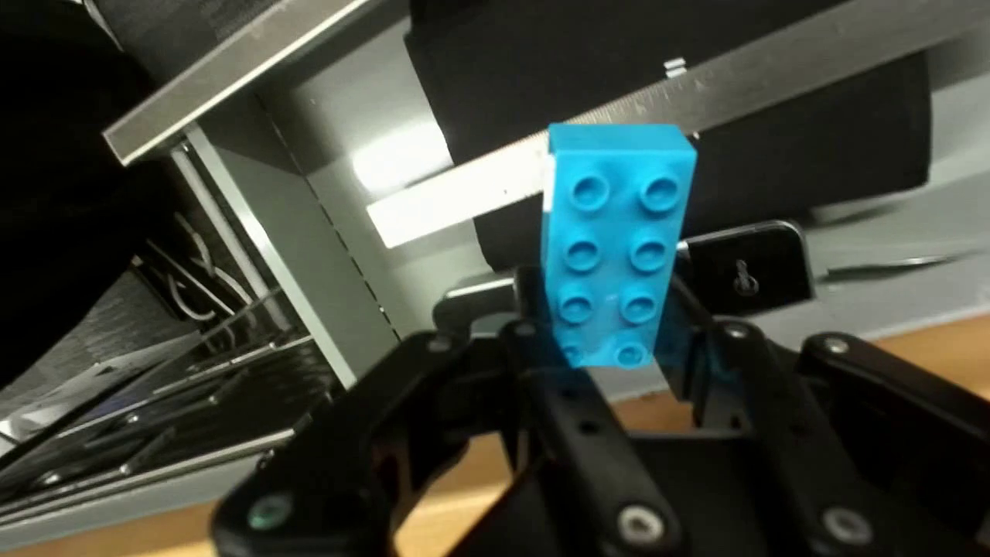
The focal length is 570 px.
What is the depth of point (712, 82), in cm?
29.5
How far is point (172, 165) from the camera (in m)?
1.436
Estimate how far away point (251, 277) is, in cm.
148.7
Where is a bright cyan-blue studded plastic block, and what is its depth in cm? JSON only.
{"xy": [616, 233], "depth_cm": 14.4}
